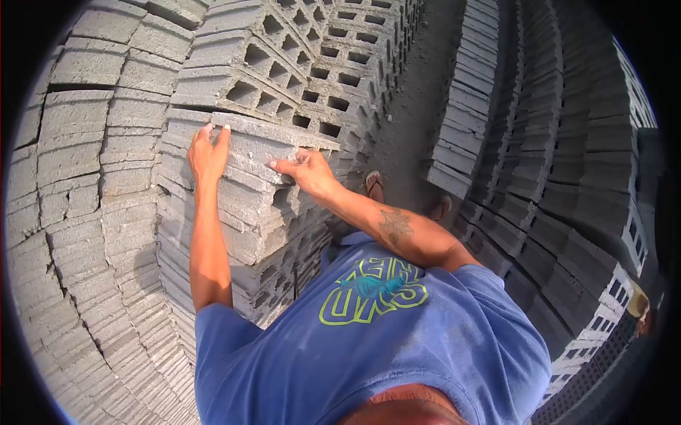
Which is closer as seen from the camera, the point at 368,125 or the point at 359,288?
the point at 359,288

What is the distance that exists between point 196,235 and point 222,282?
0.095m

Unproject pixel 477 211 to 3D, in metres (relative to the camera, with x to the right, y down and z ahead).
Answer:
(0.699, -0.067, 0.940)

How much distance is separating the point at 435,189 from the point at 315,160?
3.509 feet

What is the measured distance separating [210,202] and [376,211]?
0.281m

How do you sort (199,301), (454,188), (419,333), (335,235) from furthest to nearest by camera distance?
(454,188) > (335,235) > (199,301) > (419,333)

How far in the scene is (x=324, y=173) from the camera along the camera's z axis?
35.5 cm

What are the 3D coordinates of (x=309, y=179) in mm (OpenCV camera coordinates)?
(-48, -73, 342)

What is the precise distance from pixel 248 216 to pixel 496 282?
428mm

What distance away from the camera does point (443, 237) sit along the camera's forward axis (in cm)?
31.4

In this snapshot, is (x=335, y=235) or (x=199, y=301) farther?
(x=335, y=235)

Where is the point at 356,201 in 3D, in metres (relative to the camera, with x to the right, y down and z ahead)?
(0.028, -0.038, 0.351)

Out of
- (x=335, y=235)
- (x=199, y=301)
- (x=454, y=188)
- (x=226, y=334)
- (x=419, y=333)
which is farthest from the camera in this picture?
(x=454, y=188)

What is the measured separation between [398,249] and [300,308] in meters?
0.191

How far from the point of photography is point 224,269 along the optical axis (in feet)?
1.132

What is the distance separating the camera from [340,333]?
187 millimetres

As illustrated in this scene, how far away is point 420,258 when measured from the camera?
0.332m

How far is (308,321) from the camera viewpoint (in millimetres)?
211

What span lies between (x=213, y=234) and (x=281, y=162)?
0.567ft

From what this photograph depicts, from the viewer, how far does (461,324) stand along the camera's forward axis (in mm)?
164

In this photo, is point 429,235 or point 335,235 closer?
point 429,235

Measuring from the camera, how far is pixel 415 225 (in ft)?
1.086

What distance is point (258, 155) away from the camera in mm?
373
